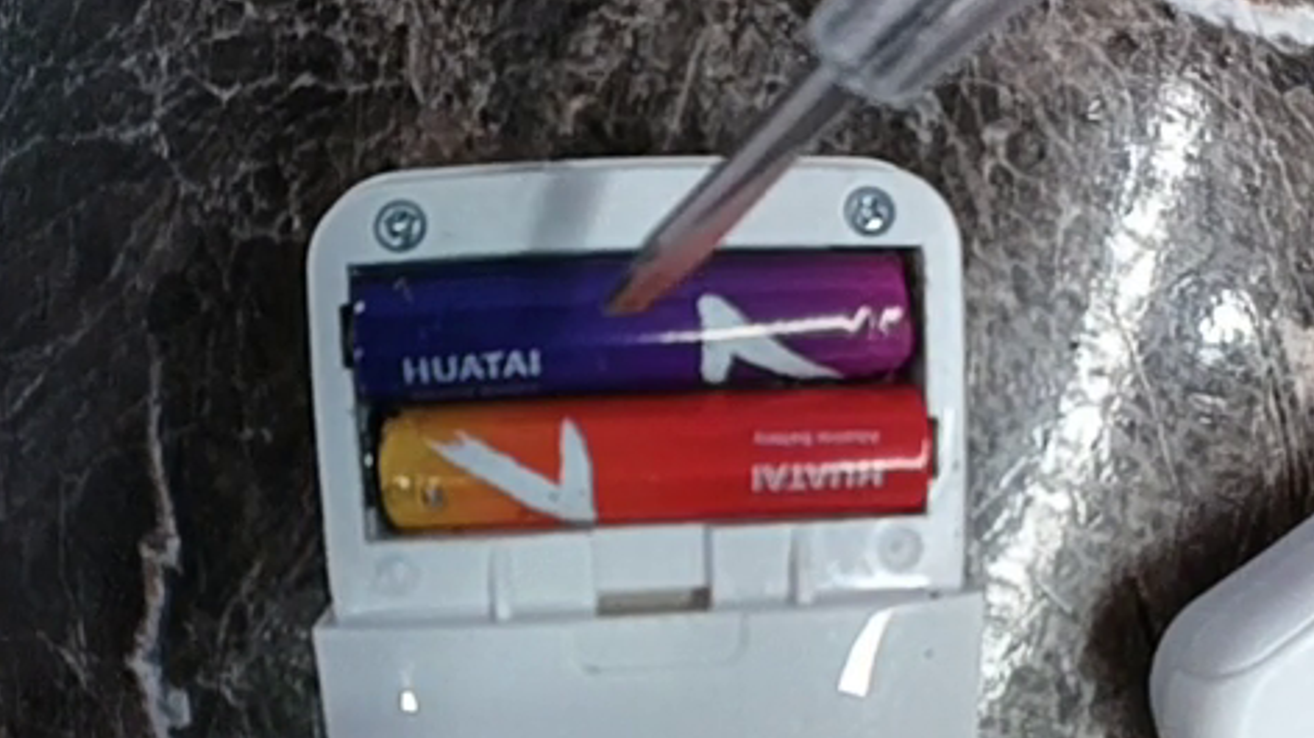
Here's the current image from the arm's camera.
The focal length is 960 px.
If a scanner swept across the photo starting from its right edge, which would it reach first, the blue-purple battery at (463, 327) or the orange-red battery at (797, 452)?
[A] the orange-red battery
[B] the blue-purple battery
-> A
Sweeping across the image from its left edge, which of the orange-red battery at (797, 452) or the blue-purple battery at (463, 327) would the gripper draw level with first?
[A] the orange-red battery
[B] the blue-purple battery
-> B
